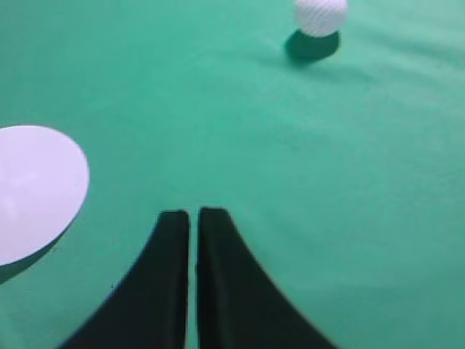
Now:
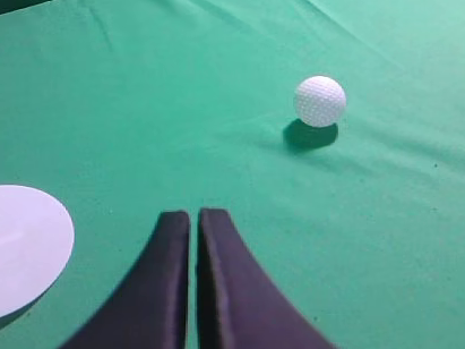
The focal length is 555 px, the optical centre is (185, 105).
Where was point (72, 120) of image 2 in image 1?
[71, 51]
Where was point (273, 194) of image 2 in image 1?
[277, 111]
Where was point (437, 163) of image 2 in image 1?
[441, 64]
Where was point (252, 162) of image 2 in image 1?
[255, 80]
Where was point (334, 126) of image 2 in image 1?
[336, 34]
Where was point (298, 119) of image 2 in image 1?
[299, 30]
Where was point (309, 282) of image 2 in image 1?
[317, 196]
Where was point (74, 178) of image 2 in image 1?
[79, 112]
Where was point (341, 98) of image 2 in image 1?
[342, 5]
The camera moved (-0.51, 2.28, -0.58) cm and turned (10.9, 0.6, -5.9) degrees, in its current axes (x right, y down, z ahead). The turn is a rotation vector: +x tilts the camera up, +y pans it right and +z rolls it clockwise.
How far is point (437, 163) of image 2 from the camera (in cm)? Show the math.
Same point in image 1: (441, 64)
Lens distortion: small
Corrected for the turn = (441, 64) rotated by (-10.9, -0.6, 5.9) degrees = (434, 196)
Shift in y = 196 - 163 = 33 px
Pixels from centre = 196 - 105 = 91 px
Depth = (focal length × move down - pixels from centre × move ahead) / shift = (555 × 2.28 - 91 × (-0.58)) / 33 = (1265.4 - (-52.78)) / 33 = 1318.18 / 33 = 39.9 cm
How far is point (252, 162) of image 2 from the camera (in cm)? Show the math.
Same point in image 1: (255, 80)
Lens distortion: small
Corrected for the turn = (255, 80) rotated by (-10.9, -0.6, 5.9) degrees = (247, 193)
Shift in y = 193 - 162 = 31 px
Pixels from centre = 193 - 105 = 88 px
Depth = (focal length × move down - pixels from centre × move ahead) / shift = (555 × 2.28 - 88 × (-0.58)) / 31 = (1265.4 - (-51.04)) / 31 = 1316.44 / 31 = 42.5 cm
